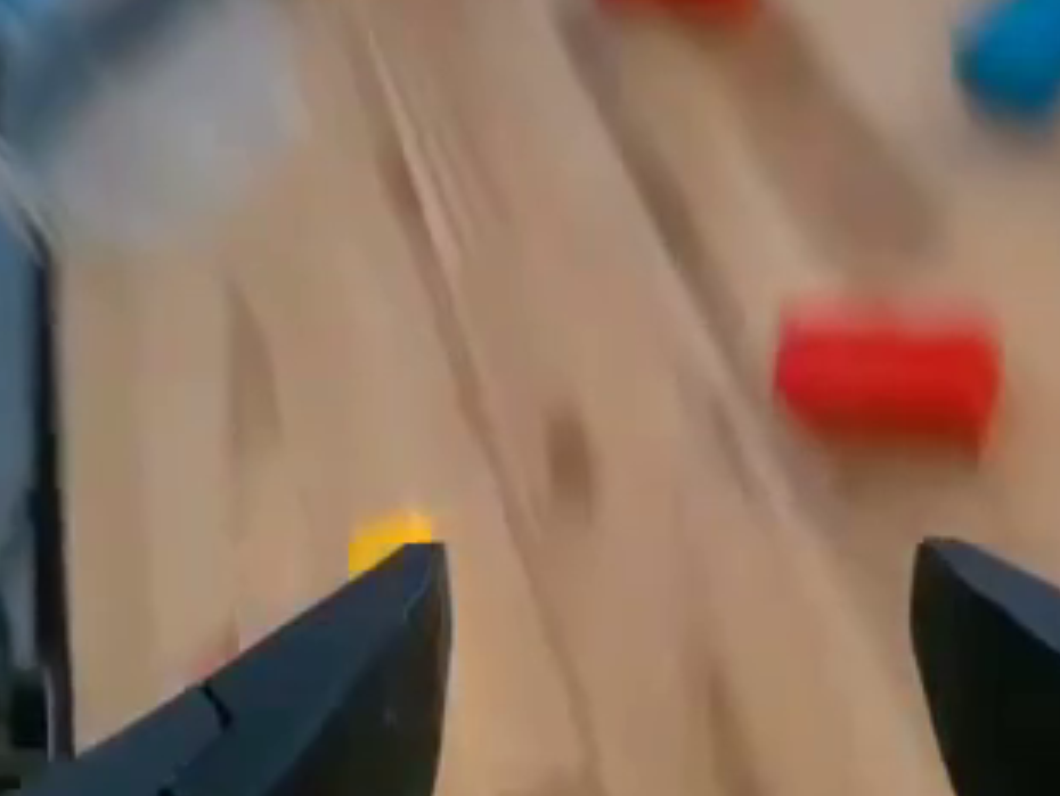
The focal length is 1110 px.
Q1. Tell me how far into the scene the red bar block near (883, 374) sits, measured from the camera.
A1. 31.5 cm.

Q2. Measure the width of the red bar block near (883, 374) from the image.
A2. 3.7 cm.

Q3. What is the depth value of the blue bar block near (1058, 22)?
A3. 33.5 cm.

